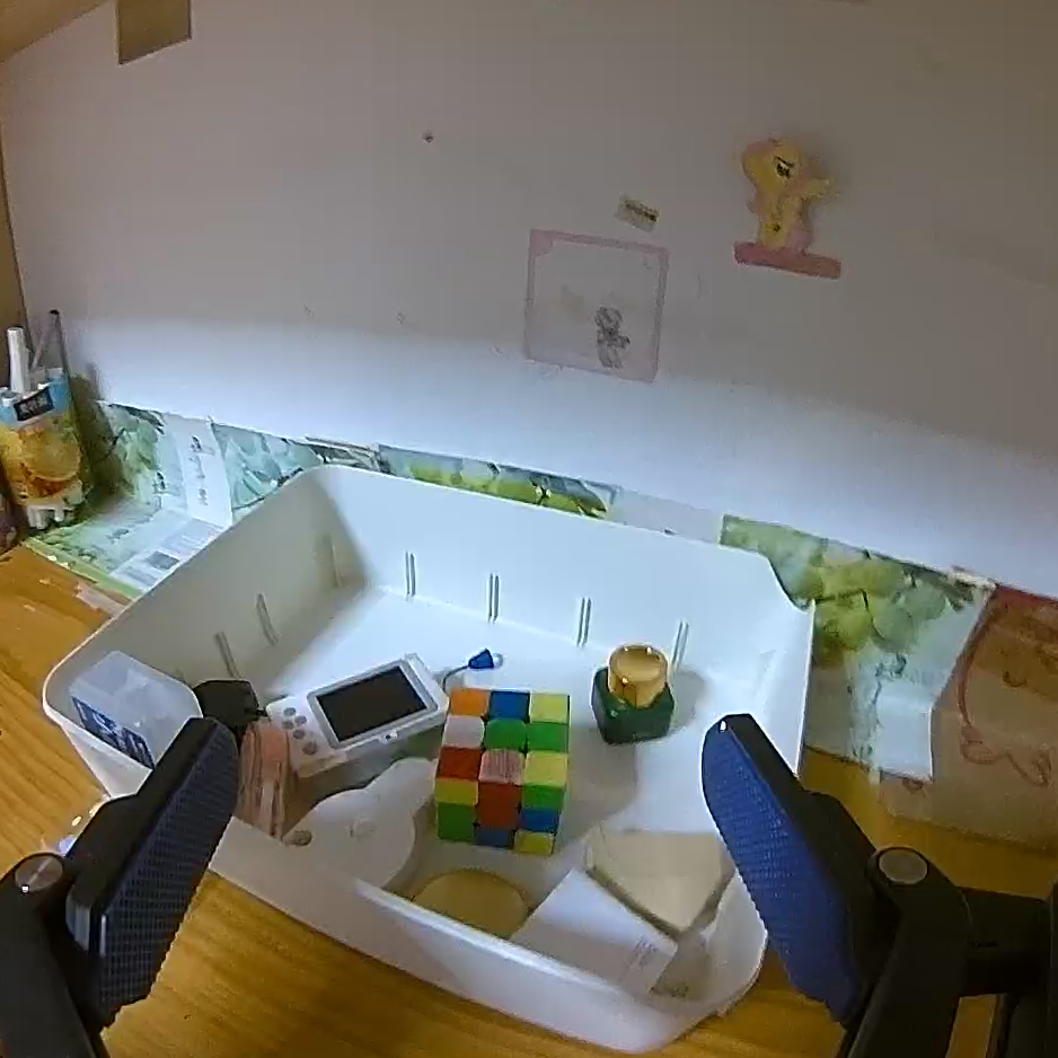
distance from camera to the gold lid? Roughly is fine. Reply in plain English. Answer: 34 cm, roughly.
Not the length, the width: how wide is the multicoloured puzzle cube? Roughly is fine. Reply in plain English. Answer: 5 cm wide.
